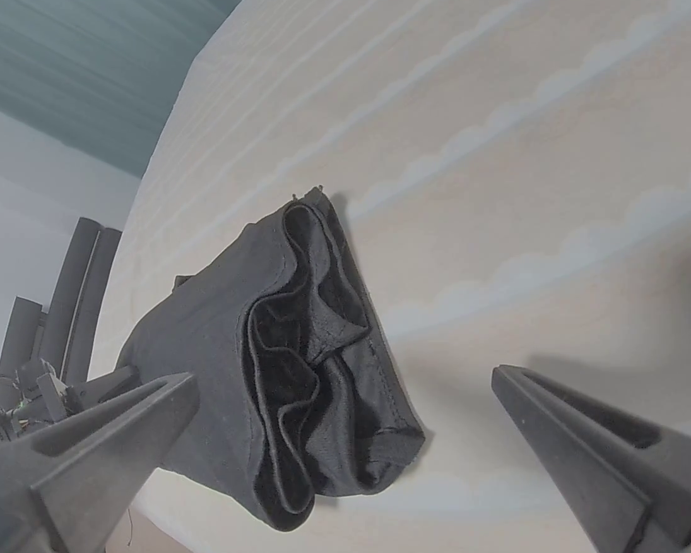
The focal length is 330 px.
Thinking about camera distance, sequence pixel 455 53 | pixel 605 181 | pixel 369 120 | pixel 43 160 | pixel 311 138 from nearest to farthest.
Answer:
pixel 605 181 → pixel 455 53 → pixel 369 120 → pixel 311 138 → pixel 43 160

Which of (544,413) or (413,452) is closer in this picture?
(544,413)

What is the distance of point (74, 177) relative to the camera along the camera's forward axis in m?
1.77

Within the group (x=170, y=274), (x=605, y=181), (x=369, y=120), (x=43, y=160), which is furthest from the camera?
(x=43, y=160)

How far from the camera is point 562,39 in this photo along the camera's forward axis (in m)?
0.12

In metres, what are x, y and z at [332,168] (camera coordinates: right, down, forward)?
(-0.009, -0.075, 0.221)

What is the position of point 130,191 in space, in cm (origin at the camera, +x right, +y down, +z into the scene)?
(-159.7, -57.4, 209.3)

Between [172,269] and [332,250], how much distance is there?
11.94 inches

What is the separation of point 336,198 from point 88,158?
2.58 metres

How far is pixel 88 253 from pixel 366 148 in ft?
7.70

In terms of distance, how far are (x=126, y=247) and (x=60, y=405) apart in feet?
1.74

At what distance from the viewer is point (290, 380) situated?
0.519 ft

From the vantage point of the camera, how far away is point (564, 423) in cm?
6.6

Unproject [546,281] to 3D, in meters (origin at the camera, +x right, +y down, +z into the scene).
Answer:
(0.075, 0.004, 0.114)

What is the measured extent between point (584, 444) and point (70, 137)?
2693mm

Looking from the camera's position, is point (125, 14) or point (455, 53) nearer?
point (455, 53)

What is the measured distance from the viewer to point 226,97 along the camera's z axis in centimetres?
47.8

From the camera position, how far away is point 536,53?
13.0 centimetres

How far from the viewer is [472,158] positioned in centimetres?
14.7

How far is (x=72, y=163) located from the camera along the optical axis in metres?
1.76

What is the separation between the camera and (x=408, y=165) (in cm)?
17.3

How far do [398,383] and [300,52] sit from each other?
365mm
